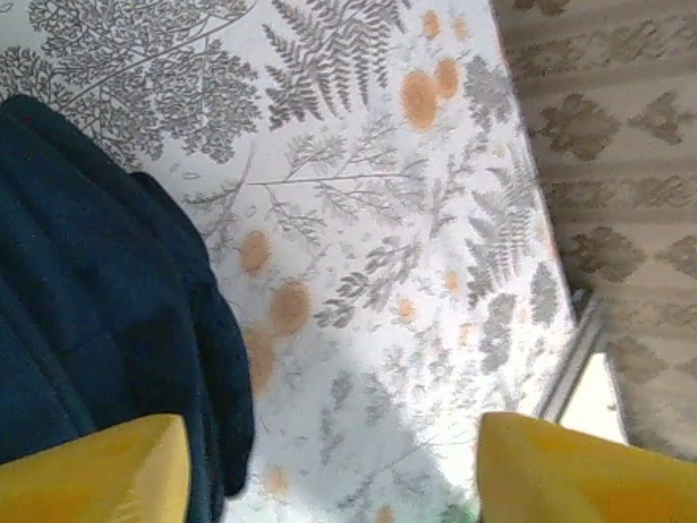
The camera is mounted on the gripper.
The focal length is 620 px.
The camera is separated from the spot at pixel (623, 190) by 58.3 cm.
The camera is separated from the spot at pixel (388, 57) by 38.7 cm.
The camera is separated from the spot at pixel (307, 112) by 33.3 cm.
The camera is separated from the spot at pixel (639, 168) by 56.2 cm.
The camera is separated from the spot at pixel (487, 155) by 48.7 cm.
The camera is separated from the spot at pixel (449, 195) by 44.6 cm.
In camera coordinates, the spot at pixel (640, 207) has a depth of 58.2 cm.
